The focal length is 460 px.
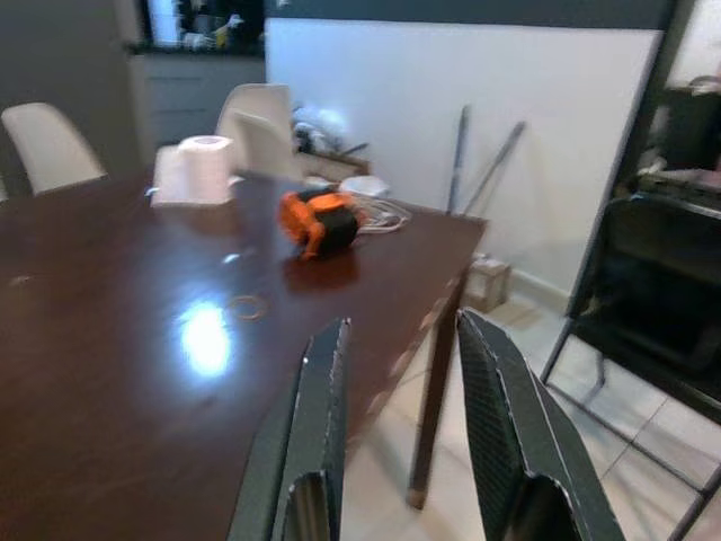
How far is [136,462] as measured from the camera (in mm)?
288

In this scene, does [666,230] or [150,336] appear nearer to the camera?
[150,336]

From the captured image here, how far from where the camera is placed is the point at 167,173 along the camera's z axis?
2.350ft

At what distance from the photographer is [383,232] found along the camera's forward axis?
2.143 feet

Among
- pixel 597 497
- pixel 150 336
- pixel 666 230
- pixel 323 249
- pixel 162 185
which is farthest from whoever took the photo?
pixel 666 230

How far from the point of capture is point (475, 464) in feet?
0.282

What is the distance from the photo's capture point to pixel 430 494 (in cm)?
106.9

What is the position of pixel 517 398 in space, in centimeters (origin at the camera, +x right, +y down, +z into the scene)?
(2.6, 2.1, 7.6)

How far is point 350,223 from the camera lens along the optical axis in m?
0.566

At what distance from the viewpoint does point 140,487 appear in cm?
27.3

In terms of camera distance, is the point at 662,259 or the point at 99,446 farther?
the point at 662,259

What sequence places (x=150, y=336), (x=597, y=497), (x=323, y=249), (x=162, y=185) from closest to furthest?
(x=597, y=497) → (x=150, y=336) → (x=323, y=249) → (x=162, y=185)

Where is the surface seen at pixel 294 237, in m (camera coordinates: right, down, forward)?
(-0.087, -0.042, 0.572)

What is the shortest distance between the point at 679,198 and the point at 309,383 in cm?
111.3

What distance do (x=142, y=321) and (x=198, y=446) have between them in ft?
0.560

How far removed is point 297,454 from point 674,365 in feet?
3.562

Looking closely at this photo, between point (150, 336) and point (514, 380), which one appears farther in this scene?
point (150, 336)

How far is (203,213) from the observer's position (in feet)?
2.248

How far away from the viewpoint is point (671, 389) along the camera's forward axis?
915mm

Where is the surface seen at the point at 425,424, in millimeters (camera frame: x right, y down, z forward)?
(117, 293, 879)

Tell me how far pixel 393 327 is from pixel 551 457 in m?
0.377

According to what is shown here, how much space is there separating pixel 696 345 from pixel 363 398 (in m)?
0.873

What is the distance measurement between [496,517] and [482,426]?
1.5cm
